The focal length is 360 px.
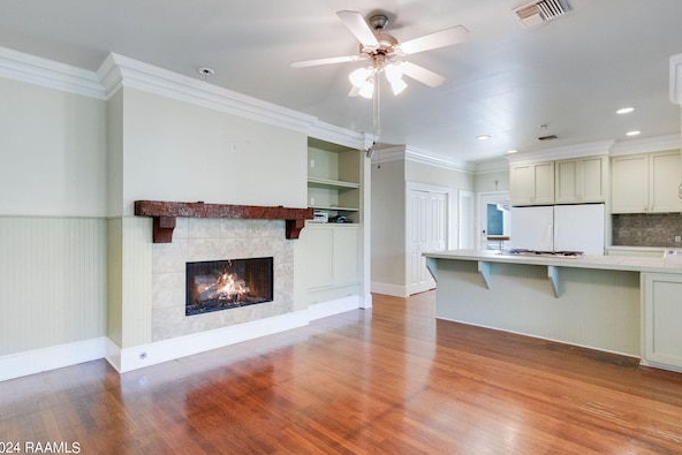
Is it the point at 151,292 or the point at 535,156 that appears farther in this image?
the point at 535,156

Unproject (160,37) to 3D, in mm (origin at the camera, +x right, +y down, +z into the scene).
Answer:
(-1354, -1431, 2692)

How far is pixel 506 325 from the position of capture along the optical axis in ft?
13.9

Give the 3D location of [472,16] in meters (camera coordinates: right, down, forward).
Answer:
(0.88, -1.41, 2.36)

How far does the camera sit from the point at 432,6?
7.35ft

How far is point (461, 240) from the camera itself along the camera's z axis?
305 inches

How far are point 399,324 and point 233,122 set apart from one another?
313cm

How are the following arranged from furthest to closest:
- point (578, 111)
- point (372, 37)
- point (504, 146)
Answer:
point (504, 146), point (578, 111), point (372, 37)

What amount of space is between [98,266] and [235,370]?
5.53ft

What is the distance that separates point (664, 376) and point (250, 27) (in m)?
4.28

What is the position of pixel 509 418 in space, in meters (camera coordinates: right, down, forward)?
(1.10, 1.24, 2.31)

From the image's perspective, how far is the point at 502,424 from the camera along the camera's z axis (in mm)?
2246

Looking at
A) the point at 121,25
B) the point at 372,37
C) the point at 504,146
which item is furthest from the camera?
the point at 504,146

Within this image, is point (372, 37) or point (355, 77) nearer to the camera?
point (372, 37)

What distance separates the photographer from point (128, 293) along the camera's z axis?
10.5ft

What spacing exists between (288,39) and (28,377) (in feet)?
11.5

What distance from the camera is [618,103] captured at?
3966 mm

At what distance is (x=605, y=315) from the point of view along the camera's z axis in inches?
140

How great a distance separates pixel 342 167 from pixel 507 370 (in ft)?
12.3

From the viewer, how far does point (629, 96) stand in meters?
3.75

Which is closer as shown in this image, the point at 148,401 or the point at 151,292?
the point at 148,401

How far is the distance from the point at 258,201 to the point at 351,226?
1.73 m

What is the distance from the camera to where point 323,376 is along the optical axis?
301 cm
